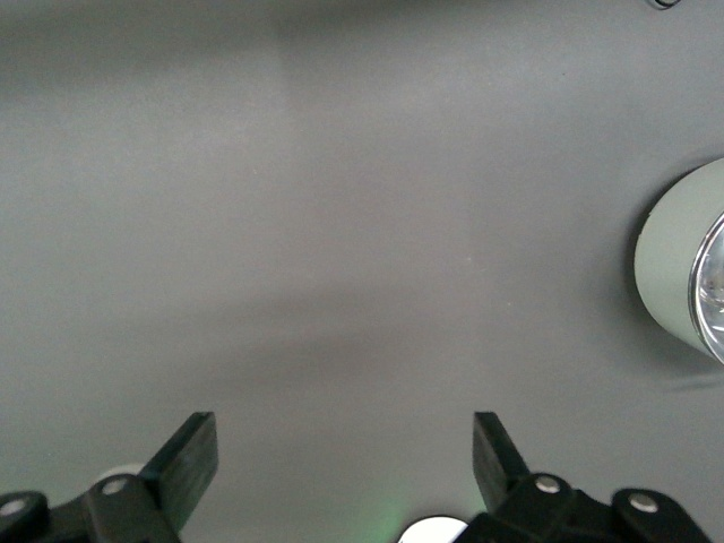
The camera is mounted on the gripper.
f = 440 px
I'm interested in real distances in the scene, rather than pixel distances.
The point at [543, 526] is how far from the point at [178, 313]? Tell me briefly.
That's roughly 63.3 cm.
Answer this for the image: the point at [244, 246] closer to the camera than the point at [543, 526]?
nope
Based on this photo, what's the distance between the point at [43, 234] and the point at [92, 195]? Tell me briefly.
Roughly 10.2 cm.
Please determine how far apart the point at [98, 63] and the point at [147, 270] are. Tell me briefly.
They're about 27.7 cm apart.
